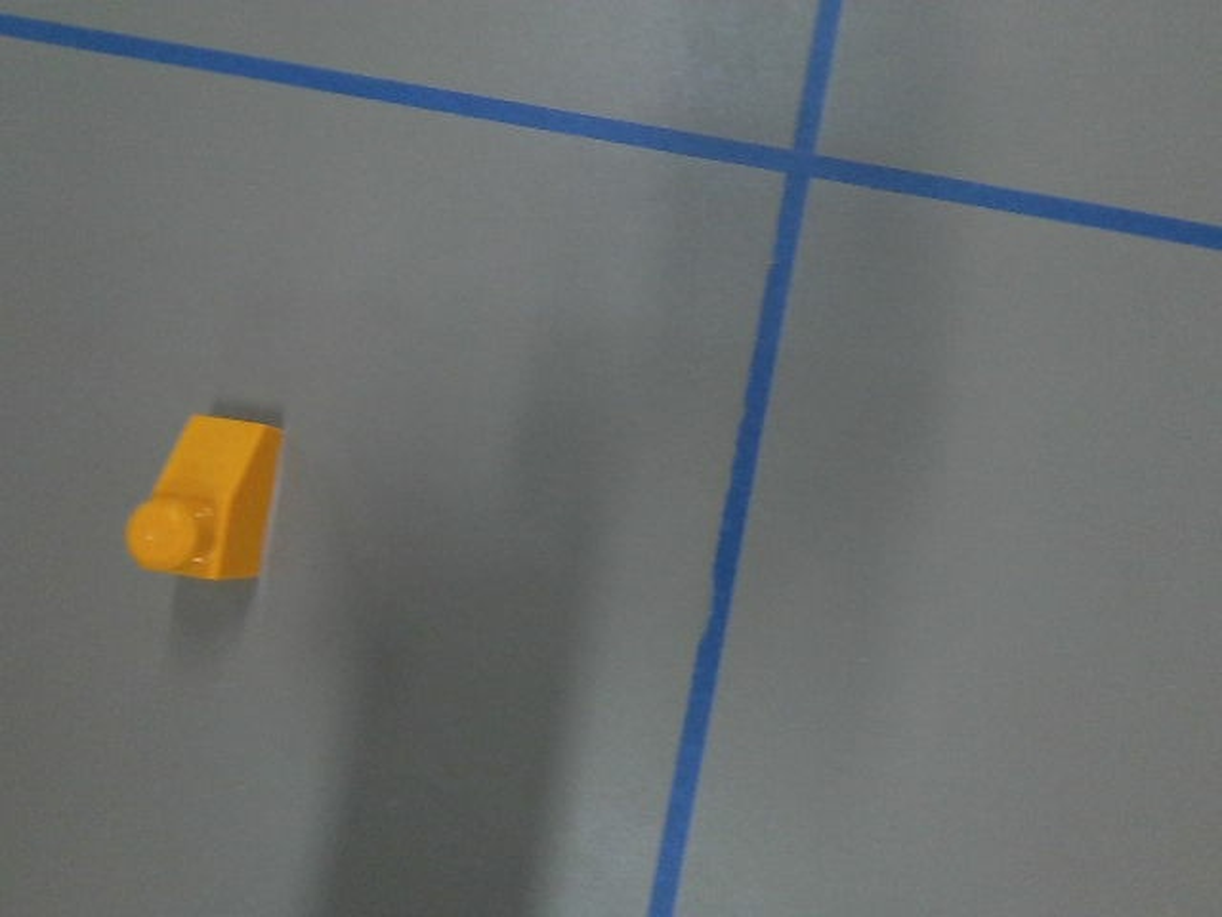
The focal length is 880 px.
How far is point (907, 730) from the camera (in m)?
0.355
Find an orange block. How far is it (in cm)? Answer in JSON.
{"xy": [201, 524], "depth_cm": 32.7}
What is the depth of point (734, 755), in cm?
35.7
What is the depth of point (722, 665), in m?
0.360
